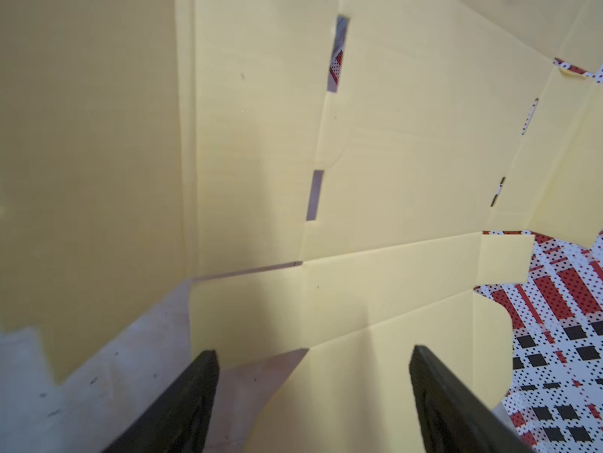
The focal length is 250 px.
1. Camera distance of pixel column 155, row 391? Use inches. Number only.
4.9
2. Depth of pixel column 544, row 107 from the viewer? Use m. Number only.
0.151
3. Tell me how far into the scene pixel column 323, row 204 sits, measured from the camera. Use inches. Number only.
4.3
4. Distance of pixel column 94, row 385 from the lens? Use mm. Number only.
111
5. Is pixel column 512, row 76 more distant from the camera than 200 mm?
Nope.
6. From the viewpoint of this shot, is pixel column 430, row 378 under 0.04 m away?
Nope.
